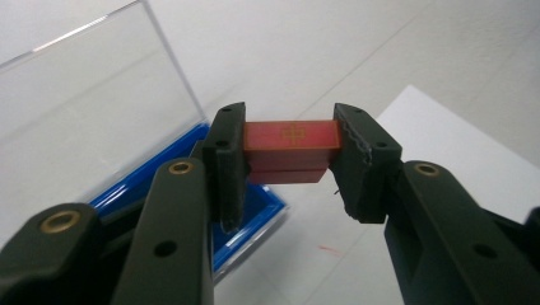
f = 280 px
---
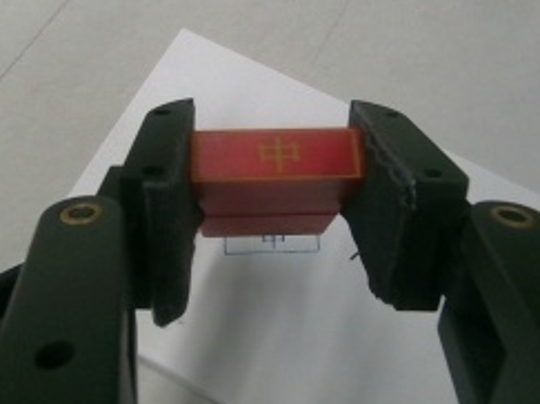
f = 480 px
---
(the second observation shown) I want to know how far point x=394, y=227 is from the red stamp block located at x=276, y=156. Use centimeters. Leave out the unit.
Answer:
2.8
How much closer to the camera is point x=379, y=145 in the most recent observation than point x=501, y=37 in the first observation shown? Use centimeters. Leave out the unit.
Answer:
17.6
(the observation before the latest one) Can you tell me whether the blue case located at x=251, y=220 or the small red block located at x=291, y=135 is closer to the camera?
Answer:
small red block
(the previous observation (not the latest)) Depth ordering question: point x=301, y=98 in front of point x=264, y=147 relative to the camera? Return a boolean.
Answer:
False
